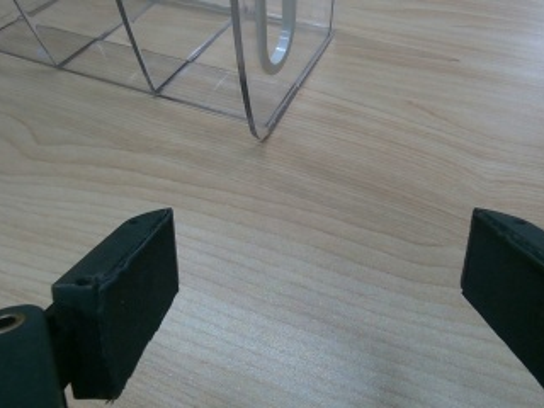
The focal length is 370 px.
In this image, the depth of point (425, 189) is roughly 0.182 m.
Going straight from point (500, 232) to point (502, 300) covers 0.015 m.
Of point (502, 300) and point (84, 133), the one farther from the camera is point (84, 133).
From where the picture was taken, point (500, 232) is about 0.080 m away.
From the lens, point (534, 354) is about 0.071 m away.
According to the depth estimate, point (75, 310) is 0.064 m from the camera.
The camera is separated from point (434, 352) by 0.137 m.
